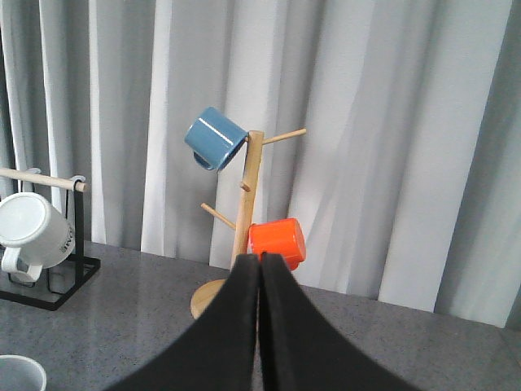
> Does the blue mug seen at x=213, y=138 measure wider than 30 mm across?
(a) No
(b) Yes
(b)
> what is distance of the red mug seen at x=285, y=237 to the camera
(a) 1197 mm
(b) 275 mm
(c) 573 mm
(c)
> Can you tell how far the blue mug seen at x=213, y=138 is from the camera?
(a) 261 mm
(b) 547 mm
(b)
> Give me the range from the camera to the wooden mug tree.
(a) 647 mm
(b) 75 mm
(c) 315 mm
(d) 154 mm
(a)
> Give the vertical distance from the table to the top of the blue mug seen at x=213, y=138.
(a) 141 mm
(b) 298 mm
(b)
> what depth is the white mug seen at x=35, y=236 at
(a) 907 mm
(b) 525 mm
(b)
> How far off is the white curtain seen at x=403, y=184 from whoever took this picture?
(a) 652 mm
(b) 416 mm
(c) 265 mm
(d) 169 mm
(a)
